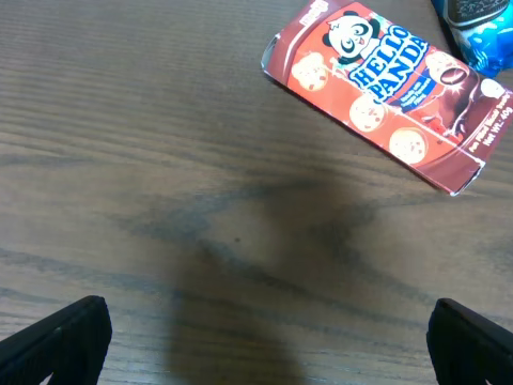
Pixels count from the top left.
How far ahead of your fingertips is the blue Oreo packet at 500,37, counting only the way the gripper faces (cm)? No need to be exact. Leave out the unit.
17
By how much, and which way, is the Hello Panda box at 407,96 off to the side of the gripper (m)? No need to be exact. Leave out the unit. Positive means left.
-0.08
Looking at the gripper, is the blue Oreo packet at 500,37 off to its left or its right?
right
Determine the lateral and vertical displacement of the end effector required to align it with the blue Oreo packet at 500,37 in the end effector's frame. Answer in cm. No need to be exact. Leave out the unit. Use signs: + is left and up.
-15, 6
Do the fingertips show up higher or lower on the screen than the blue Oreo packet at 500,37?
Lower
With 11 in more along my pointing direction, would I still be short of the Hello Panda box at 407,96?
No
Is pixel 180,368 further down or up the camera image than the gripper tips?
Down
